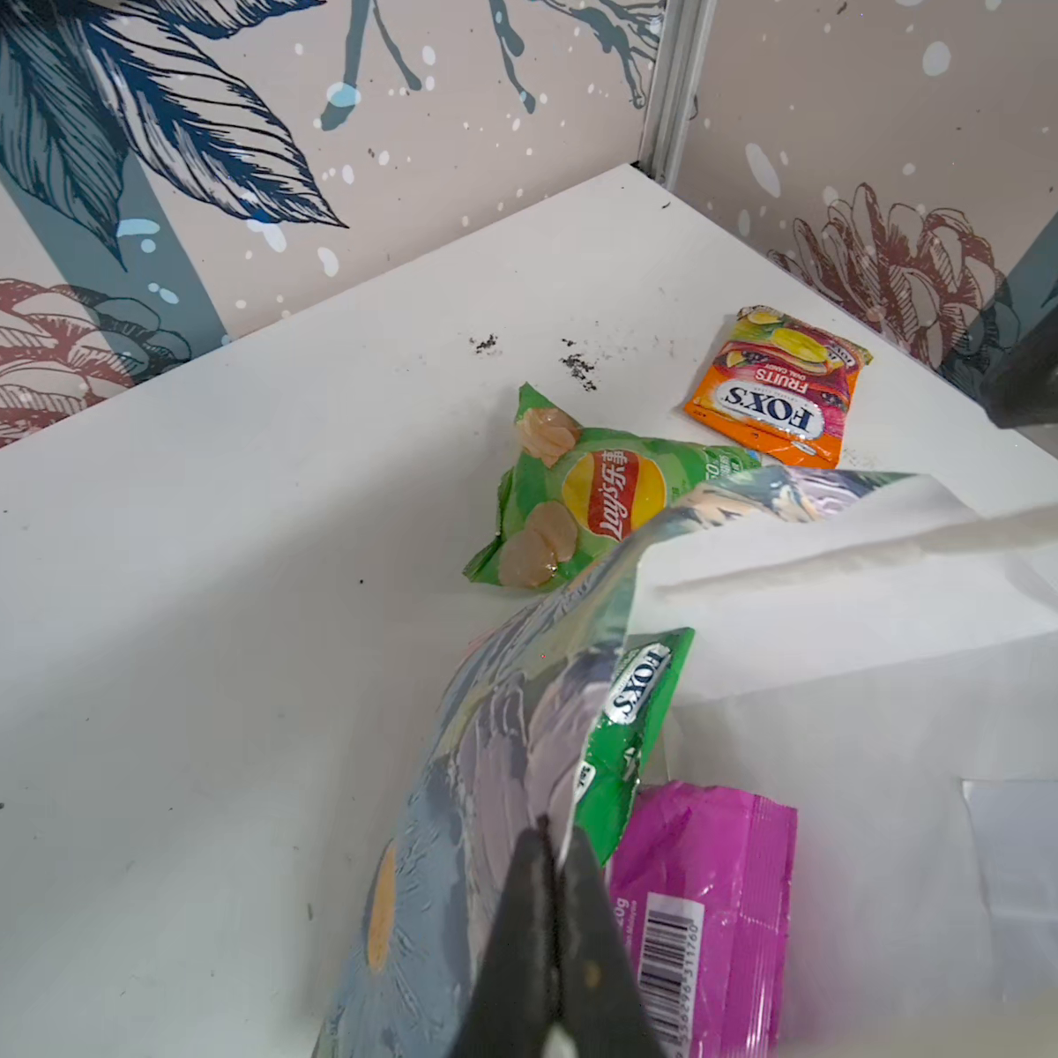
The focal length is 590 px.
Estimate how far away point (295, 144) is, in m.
0.500
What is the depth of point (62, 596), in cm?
41.0
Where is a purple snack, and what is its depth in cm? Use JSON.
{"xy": [703, 865], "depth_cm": 22.5}
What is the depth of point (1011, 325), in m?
0.577
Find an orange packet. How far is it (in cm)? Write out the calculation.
Pixel: (773, 398)
Endpoints: (715, 359), (846, 414)
Span in the image = √((846 - 715)² + (414 - 359)²) = 142 px
Actual span ≈ 12.2 cm
Depth = focal length · actual span / span in the image = 590 · 12.2 / 142 = 50.7 cm
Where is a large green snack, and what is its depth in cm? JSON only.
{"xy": [591, 482], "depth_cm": 41.7}
